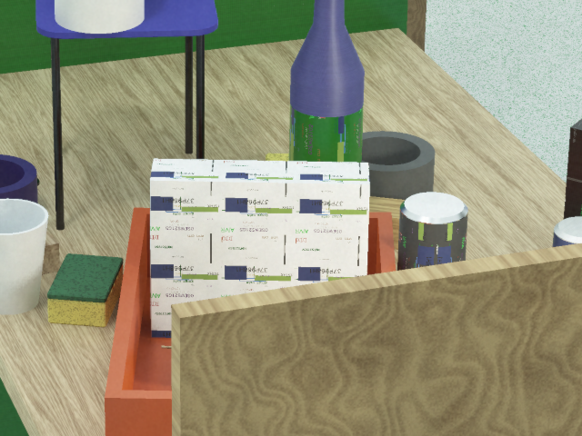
Input: distance from camera to the sponge at (85, 290), in feet? Roughly is fine.
Output: The sponge at (85, 290) lies at roughly 8 feet from the camera.
Input: If I'm looking through this camera, how far away is the box at (252, 228), in feet? Roughly is fine.
Output: The estimated depth of the box at (252, 228) from the camera is 7 feet.
Input: Which one is deeper in the image, pixel (3, 125) or pixel (410, 246)?
Output: Checking pixel (410, 246) against pixel (3, 125), the farther from the camera turns out to be pixel (3, 125).
Input: Can you tell if pixel (145, 41) is more than 15 feet away from the camera?
Output: No.
Input: How far away does pixel (152, 44) sit from the point where this was shot, in feet? Roughly is fine.
Output: The distance between the lens and pixel (152, 44) is 10 feet.
Input: How far does the camera sit from pixel (123, 33), in feet? Roughly is fine.
Output: From the lens, pixel (123, 33) is about 8 feet away.
Input: I'd like the distance from the camera to pixel (341, 276). Report lengths in feet. Roughly is fine.
Output: In camera coordinates, pixel (341, 276) has a depth of 7 feet.
